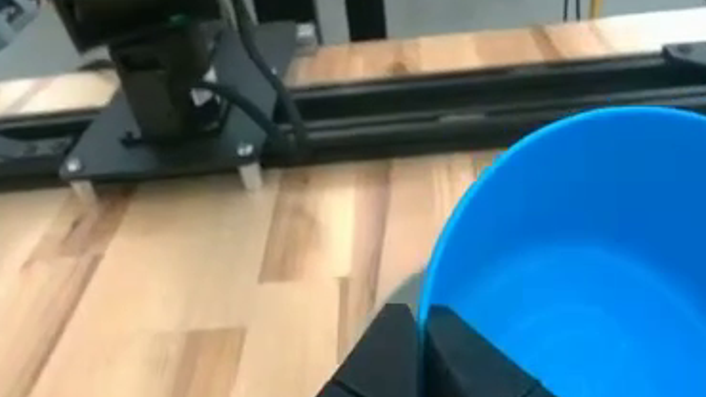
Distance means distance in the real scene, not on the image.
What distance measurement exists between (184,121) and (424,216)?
15.8 cm

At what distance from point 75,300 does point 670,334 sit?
10.90 inches

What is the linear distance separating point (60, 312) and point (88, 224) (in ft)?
0.24

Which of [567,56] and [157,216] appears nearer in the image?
[157,216]

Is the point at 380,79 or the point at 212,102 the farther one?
the point at 380,79

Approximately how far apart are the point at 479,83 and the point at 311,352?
228 mm

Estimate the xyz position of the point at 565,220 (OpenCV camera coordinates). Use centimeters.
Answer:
(5.0, 0.5, 14.4)

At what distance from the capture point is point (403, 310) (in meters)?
0.10

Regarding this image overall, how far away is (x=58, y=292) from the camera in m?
0.32

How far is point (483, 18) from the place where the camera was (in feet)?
8.88

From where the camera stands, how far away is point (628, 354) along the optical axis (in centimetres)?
14.1

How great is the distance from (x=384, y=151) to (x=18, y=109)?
31.6cm

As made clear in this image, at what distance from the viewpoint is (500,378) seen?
0.07 metres

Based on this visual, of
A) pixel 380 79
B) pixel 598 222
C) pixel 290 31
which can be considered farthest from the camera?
pixel 290 31

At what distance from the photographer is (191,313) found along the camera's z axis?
0.975 ft

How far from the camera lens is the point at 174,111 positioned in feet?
1.22

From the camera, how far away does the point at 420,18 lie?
2.79 meters

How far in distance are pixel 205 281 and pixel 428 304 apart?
23.1 centimetres

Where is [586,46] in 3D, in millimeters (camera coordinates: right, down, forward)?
(180, -116, 475)

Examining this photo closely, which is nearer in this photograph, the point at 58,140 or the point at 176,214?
the point at 176,214

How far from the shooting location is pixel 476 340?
3.47 inches

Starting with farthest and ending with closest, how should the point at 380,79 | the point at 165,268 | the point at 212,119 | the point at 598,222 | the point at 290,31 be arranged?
the point at 290,31 > the point at 380,79 > the point at 212,119 > the point at 165,268 > the point at 598,222

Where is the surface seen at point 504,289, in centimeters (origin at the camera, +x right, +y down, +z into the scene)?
(3.5, 2.1, 14.0)
